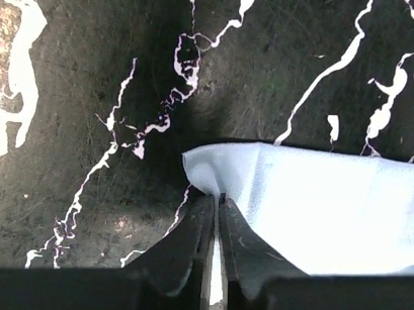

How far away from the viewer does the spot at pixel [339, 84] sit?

Roughly 143mm.

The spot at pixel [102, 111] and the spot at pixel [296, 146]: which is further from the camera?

The spot at pixel [296, 146].

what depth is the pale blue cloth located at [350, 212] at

Roughly 166mm.

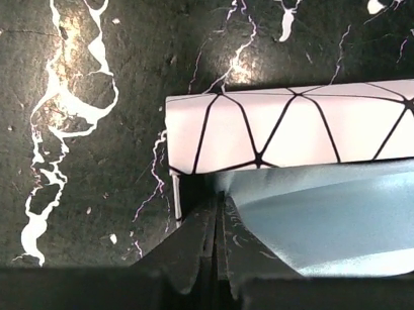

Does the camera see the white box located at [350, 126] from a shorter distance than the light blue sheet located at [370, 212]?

Yes.

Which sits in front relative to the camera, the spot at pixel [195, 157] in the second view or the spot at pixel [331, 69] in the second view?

The spot at pixel [195, 157] in the second view.

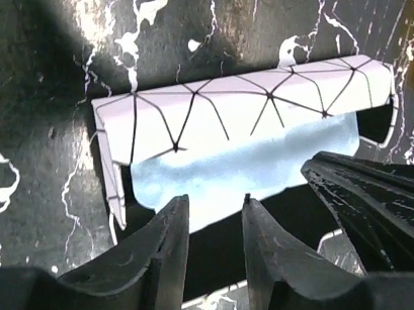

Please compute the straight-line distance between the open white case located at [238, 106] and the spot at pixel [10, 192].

Roughly 109mm.

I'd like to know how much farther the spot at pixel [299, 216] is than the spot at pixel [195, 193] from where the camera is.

Roughly 39mm.

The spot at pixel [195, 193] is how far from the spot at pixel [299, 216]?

Roughly 77mm.

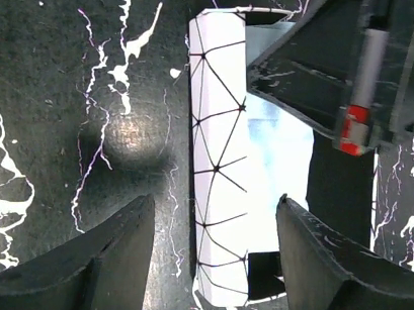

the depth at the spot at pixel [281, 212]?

Roughly 142mm.

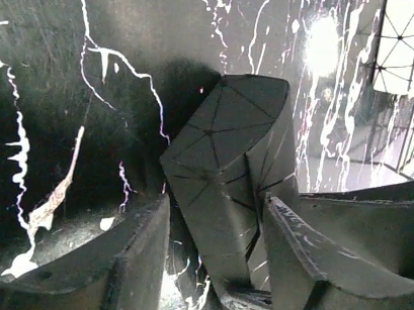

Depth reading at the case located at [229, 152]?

Roughly 136mm.

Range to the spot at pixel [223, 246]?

Roughly 162mm.

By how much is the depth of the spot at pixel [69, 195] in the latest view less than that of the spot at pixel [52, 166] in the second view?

22mm.

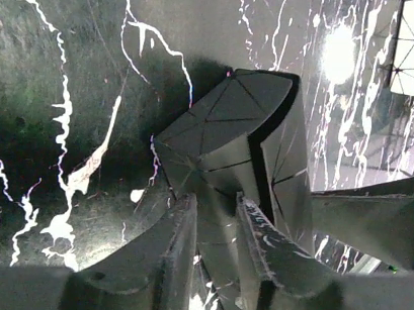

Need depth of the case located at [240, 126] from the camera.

Roughly 139mm.

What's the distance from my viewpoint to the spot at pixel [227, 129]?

Roughly 139mm.

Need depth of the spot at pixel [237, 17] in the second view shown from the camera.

Roughly 138mm.

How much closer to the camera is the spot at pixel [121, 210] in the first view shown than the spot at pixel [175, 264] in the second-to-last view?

40mm.

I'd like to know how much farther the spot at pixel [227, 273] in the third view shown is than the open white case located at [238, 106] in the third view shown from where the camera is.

Roughly 49mm.

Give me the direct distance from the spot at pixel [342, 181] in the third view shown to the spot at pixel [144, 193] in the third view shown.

Roughly 95mm.

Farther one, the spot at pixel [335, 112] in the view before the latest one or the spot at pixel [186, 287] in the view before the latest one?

The spot at pixel [335, 112] in the view before the latest one.

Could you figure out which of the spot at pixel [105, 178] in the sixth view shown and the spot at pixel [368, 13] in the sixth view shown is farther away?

The spot at pixel [368, 13] in the sixth view shown.

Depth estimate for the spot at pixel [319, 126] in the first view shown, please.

Roughly 148mm.

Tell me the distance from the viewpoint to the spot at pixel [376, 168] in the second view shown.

Roughly 152mm.

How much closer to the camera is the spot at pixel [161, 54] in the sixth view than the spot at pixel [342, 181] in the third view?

41mm.

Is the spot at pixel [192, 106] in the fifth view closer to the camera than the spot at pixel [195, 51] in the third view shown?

Yes.

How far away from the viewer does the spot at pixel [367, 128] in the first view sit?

Roughly 153mm.

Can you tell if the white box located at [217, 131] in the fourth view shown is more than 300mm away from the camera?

No.

